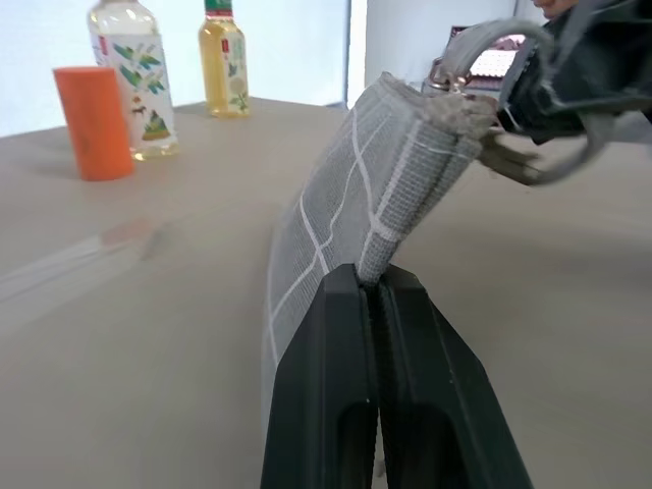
Which is further off, the spot at pixel (204, 210) or the spot at pixel (66, 183)? Answer in JSON. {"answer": "spot at pixel (66, 183)"}
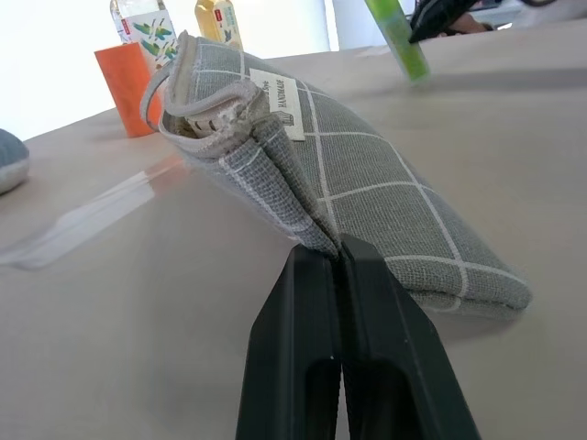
Which is further off, the spot at pixel (98, 250) or the spot at pixel (503, 345)? Answer in JSON. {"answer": "spot at pixel (98, 250)"}
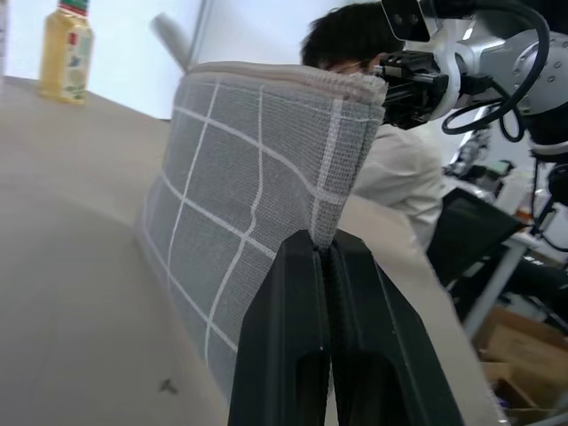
Which is further off, the spot at pixel (277, 194) or the spot at pixel (366, 88)? Answer in JSON. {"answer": "spot at pixel (277, 194)"}
